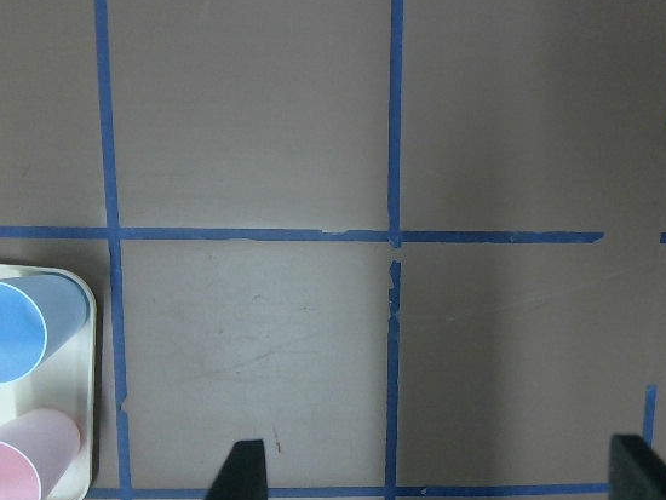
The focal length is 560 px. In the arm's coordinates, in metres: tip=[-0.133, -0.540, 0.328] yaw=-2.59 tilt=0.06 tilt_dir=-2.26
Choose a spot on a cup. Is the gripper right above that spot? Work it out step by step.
Cup: pixel (44, 306)
Where the gripper would land: (387, 277)
Offset right in the picture: about -0.252 m
Offset up in the picture: about -0.003 m
Picture right, in the arm's axes = (cos(yaw), sin(yaw)) = (cos(-2.59), sin(-2.59)) = (-0.852, -0.524)
Picture up, in the arm's axes = (-sin(yaw), cos(yaw)) = (0.524, -0.852)
Move = offset right * picture right + offset up * picture up = -0.252 * (-0.852, -0.524) + (-0.003) * (0.524, -0.852) = (0.213, 0.135) m
Goal = tip + move = (-0.133, -0.540) + (0.213, 0.135) = (0.080, -0.405) m
Distance to move = sqrt(0.213^2 + 0.135^2) = 0.252 m
Lined up (within 0.02 m)? 0.252 >= 0.02, so no
